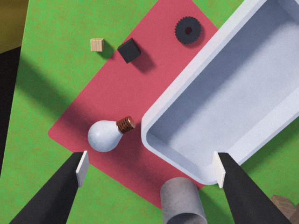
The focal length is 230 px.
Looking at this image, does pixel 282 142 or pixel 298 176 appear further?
pixel 298 176

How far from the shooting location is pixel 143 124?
0.408 m

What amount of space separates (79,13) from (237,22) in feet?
0.776

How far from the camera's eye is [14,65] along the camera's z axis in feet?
2.381

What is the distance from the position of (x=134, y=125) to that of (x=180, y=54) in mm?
147

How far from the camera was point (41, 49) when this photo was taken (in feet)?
1.241

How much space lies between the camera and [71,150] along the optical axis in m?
0.464

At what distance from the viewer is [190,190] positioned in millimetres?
473

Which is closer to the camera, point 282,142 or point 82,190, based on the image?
point 282,142

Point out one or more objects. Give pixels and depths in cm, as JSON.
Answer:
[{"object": "gear", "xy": [193, 32], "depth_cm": 36.5}, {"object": "cube", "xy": [97, 45], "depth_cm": 36.0}, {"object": "block", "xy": [129, 50], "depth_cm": 35.7}, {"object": "mug", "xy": [181, 201], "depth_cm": 44.2}, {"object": "tray", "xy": [230, 92], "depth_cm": 41.8}, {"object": "bulb", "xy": [108, 133], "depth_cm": 39.4}]

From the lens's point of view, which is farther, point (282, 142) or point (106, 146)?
point (282, 142)

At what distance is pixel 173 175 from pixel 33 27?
0.384 metres

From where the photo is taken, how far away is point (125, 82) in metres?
0.407

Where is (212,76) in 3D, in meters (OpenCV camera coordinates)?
(0.111, -0.062, 0.404)

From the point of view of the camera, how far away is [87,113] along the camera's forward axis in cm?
43.0

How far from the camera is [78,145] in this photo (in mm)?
460

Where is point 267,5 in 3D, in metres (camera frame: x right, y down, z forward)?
(0.183, -0.165, 0.357)

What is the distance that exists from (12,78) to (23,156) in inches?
15.46
